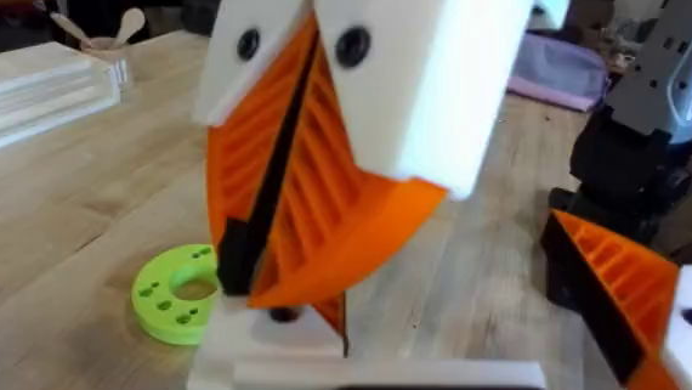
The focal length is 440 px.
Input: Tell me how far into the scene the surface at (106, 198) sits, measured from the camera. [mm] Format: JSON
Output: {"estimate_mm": 444}
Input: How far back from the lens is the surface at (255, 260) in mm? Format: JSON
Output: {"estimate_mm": 144}
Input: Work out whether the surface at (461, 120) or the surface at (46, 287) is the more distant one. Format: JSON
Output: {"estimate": "surface at (46, 287)"}
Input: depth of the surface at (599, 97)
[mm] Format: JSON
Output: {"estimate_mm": 813}
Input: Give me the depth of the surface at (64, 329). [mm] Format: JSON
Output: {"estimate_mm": 320}
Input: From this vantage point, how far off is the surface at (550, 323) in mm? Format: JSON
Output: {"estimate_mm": 391}
